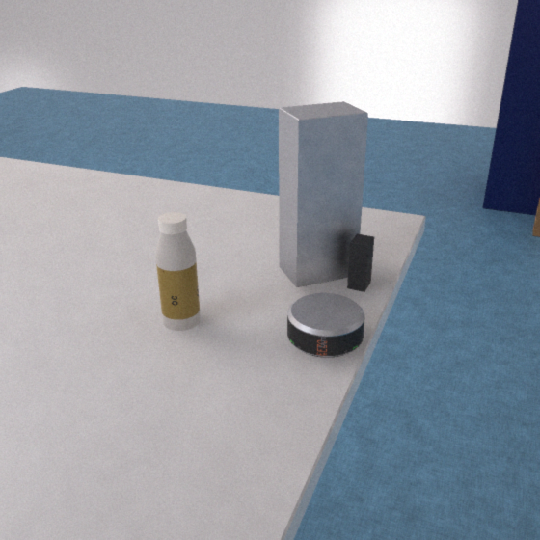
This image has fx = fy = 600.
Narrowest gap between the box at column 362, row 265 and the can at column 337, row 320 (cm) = 7.0 cm
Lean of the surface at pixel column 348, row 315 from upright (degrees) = 90 degrees
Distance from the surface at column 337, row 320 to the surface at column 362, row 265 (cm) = 12.7 cm
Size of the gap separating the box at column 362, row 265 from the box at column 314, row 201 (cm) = 0.6 cm
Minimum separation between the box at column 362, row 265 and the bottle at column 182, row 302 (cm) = 19.3 cm
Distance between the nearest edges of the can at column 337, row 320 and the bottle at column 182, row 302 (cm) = 10.5 cm
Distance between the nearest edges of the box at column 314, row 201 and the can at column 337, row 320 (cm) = 7.1 cm
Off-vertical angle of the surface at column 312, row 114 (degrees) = 88 degrees
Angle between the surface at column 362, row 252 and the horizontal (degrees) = 90 degrees
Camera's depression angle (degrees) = 28 degrees
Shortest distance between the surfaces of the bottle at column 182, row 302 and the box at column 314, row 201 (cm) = 13.4 cm
